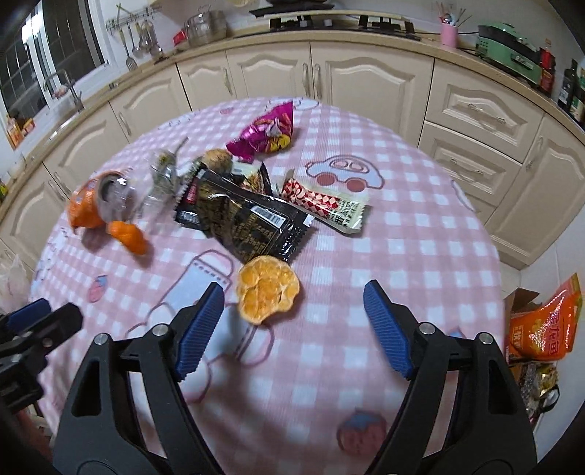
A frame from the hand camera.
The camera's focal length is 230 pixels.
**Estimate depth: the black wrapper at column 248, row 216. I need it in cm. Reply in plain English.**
The camera is 13.9 cm from the black wrapper at column 248, row 216.

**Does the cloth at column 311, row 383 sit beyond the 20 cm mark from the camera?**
no

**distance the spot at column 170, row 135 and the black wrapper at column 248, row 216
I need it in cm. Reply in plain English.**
About 25.6 cm, straight-line.

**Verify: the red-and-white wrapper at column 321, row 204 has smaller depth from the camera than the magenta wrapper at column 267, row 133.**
yes

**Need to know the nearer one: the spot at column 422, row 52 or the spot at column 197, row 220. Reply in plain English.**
It's the spot at column 197, row 220.

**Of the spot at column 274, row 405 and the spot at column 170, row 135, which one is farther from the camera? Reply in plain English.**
It would be the spot at column 170, row 135.

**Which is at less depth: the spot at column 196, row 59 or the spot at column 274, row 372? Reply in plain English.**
The spot at column 274, row 372, by the look of it.

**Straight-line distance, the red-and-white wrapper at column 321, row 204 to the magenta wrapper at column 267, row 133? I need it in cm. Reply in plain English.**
Approximately 9.6 cm.

